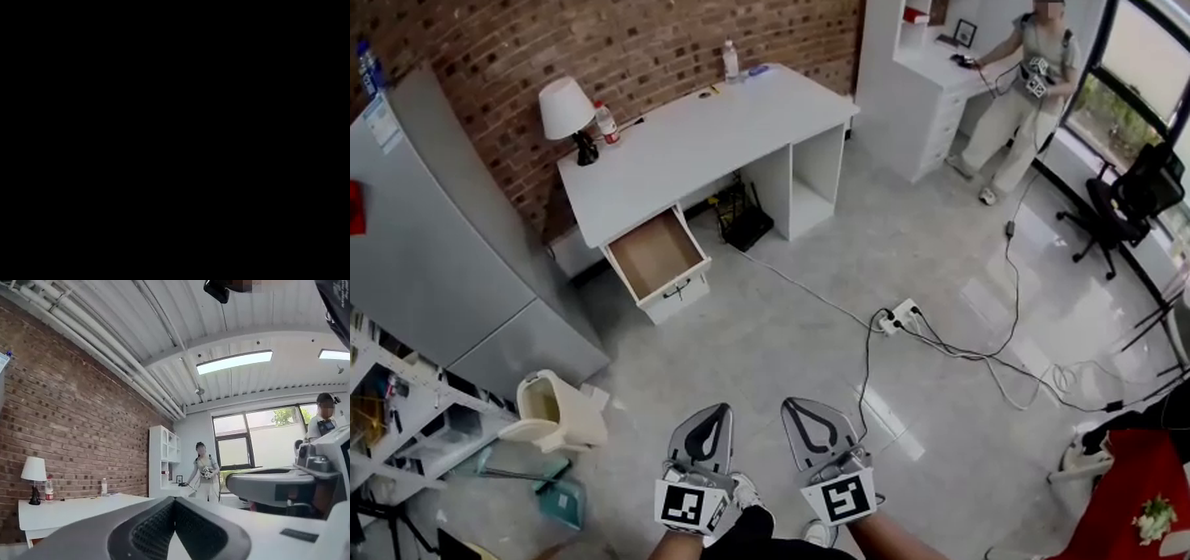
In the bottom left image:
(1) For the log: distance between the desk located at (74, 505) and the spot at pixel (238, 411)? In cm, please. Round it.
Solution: 367 centimetres.
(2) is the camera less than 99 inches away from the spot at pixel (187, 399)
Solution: No.
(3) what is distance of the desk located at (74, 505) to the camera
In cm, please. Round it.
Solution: 61 centimetres.
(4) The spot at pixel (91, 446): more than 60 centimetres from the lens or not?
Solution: Yes.
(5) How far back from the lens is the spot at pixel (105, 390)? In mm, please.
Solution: 1521 millimetres.
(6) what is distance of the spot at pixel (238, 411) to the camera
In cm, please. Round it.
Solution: 308 centimetres.
